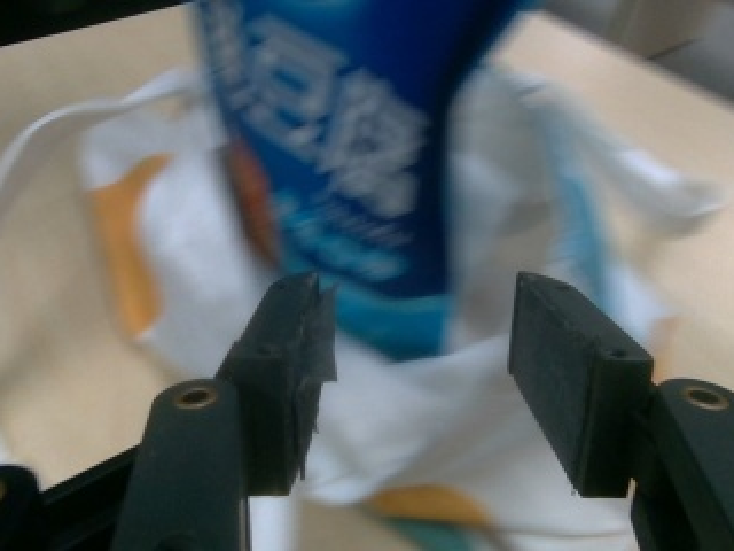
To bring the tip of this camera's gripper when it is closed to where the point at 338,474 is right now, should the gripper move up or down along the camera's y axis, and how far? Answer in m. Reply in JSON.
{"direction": "down", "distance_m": 0.080}

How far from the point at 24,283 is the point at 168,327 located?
10.1 cm

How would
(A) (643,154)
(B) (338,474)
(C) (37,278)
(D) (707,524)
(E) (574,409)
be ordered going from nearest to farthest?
(D) (707,524), (E) (574,409), (B) (338,474), (C) (37,278), (A) (643,154)

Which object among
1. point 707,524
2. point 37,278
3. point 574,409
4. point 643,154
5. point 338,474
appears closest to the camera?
point 707,524

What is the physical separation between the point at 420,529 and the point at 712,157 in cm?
35.7

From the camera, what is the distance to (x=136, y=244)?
0.310 meters

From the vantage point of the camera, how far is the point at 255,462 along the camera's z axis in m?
0.073

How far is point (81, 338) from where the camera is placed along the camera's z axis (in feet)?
0.887

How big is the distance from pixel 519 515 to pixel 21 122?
440 mm

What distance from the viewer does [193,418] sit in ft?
0.205

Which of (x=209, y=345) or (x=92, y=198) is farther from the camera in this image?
(x=92, y=198)

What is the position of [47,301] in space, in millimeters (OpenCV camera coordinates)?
(-183, 15, 285)

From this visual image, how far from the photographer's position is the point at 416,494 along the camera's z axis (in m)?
0.219

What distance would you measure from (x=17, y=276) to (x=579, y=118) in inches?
16.46

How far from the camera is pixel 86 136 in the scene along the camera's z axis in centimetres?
37.9

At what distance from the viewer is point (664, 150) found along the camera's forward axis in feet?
1.262

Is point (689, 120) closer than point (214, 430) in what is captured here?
No

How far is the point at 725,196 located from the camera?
35.4 centimetres

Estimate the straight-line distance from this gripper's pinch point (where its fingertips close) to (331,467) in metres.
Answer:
0.134

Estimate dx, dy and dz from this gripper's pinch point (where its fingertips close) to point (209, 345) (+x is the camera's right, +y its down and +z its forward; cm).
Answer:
(-8.8, 2.9, 13.8)

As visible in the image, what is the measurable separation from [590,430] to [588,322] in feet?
0.056

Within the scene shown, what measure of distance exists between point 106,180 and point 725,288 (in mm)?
411

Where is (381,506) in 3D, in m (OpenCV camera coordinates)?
(0.007, 0.101, 0.217)

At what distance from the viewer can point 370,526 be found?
0.700 ft

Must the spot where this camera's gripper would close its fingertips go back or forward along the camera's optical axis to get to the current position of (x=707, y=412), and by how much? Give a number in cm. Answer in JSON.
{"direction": "back", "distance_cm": 5.0}

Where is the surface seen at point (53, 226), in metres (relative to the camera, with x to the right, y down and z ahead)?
(-0.203, -0.032, 0.322)

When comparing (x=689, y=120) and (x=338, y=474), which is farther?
(x=689, y=120)
